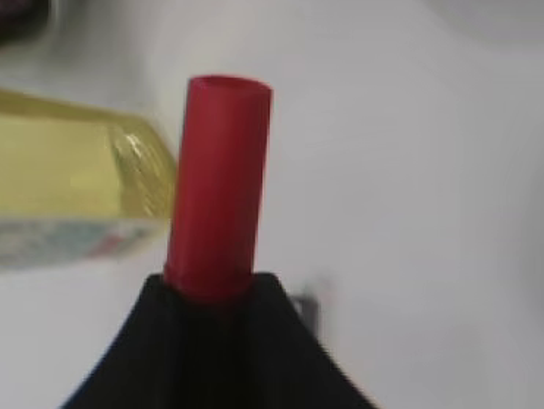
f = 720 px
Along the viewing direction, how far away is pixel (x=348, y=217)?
roughly 30.2 centimetres
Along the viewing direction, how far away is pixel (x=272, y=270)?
roughly 31.8 centimetres
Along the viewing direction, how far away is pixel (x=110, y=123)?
roughly 31.4 centimetres
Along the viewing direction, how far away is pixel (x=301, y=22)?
roughly 30.7 centimetres
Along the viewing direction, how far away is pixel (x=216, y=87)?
roughly 9.5 centimetres
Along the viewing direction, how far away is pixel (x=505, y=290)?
roughly 27.5 centimetres
